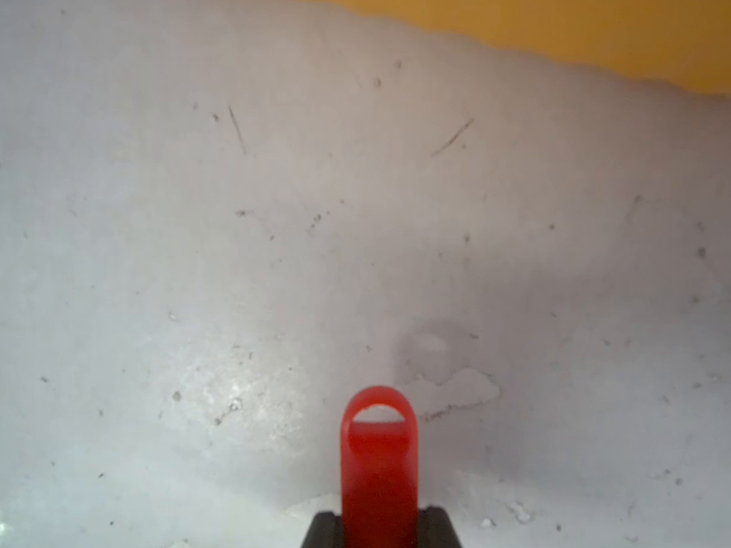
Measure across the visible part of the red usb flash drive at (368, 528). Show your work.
Physical size: about 1.6 cm
Edge pixels: (343, 528), (415, 528)
Size in pixels = 415 - 343 = 72 px
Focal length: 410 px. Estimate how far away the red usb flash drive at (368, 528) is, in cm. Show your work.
Depth = focal length * physical size / size in pixels = 410 * 1.6 / 72 = 9.1 cm
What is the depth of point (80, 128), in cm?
10.5
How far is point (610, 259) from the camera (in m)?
0.105
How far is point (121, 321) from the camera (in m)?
0.112
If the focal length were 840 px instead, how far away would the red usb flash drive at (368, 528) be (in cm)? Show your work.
Depth = focal length * physical size / size in pixels = 840 * 1.6 / 72 = 18.7 cm
